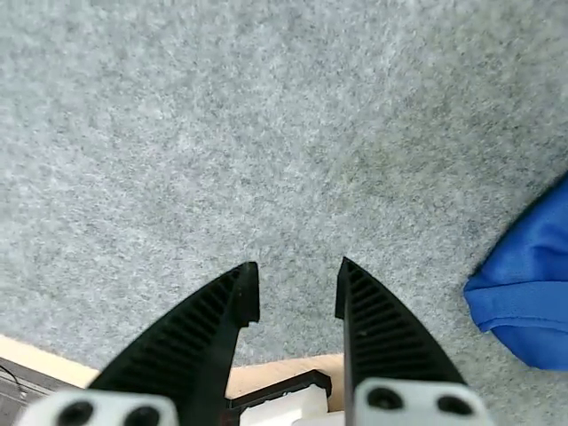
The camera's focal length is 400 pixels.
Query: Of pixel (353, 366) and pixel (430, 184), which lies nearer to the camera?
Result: That's pixel (353, 366).
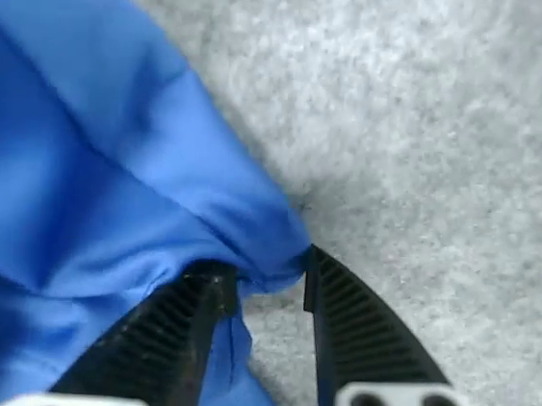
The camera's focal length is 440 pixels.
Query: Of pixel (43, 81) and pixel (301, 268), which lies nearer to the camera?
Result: That's pixel (43, 81).
